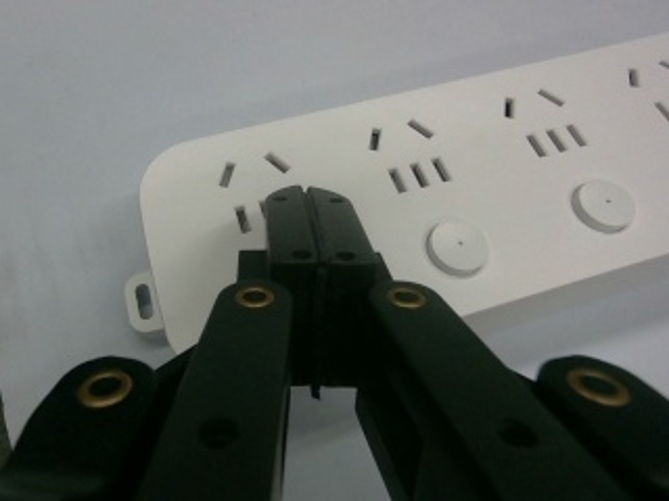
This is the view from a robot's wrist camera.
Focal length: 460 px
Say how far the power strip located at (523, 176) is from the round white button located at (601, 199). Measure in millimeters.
19 millimeters.
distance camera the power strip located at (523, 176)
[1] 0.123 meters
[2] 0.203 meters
[1]
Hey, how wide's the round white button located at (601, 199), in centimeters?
1.4 centimeters.
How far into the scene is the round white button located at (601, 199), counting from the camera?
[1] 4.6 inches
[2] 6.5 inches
[1]
